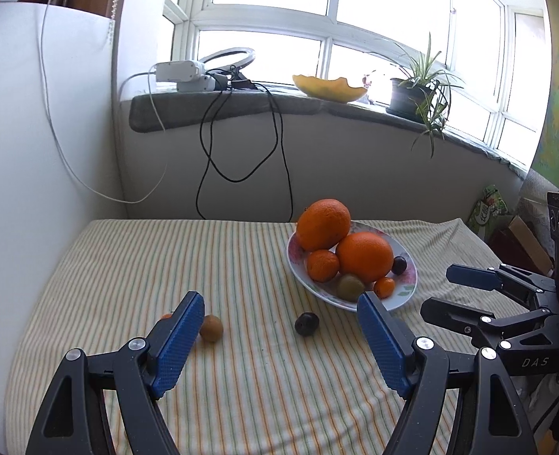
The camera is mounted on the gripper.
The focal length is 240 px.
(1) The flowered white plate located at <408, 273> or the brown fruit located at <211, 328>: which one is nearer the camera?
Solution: The brown fruit is nearer the lens.
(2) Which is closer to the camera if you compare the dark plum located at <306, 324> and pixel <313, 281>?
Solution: It's the dark plum located at <306, 324>.
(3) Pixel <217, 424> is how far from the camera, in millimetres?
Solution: 146 millimeters.
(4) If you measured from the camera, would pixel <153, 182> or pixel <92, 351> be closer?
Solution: Pretty sure it's pixel <92, 351>.
